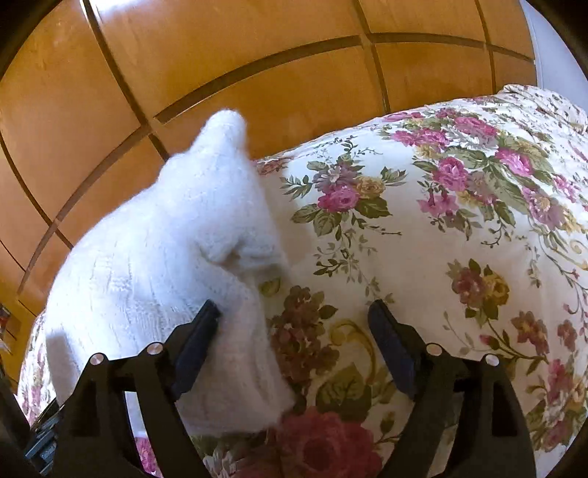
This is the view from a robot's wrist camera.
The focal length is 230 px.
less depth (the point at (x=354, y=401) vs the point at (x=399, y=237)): The point at (x=354, y=401).
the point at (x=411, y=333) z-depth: 79 mm.
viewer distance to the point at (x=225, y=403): 83 mm.
